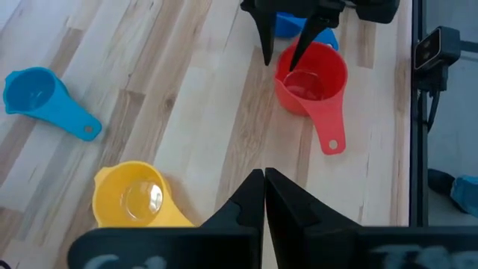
- In 'from the camera, the yellow measuring cup at pixel (133, 204) is on the ___ of the light blue cup at pixel (37, 98)', which option is incorrect, right or left?
- left
- If this photo were printed and then turned round through a half circle, which side would the red measuring cup at pixel (311, 86) be on, left or right?
- left
- If this photo were flipped top-to-bottom, which side of the red measuring cup at pixel (311, 86) would the light blue cup at pixel (37, 98) be on: left or right?
- left
- Reading the picture as a north-up map, is the red measuring cup at pixel (311, 86) further south than the yellow measuring cup at pixel (133, 204)?
- no
- Going from the top of the image toward the bottom, which do you get to later: the yellow measuring cup at pixel (133, 204) or the light blue cup at pixel (37, 98)?
- the yellow measuring cup
